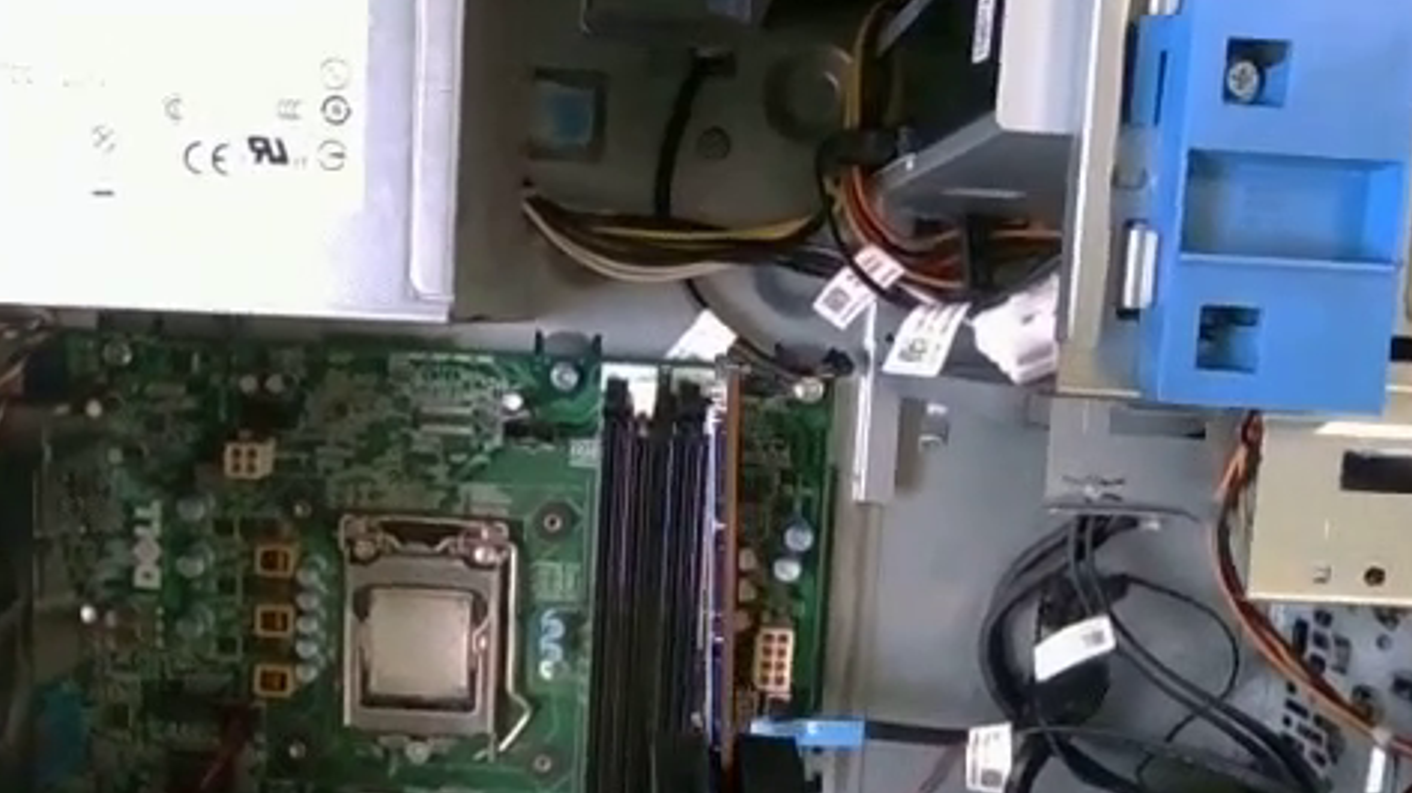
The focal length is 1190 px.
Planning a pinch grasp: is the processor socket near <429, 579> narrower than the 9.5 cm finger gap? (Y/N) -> Y
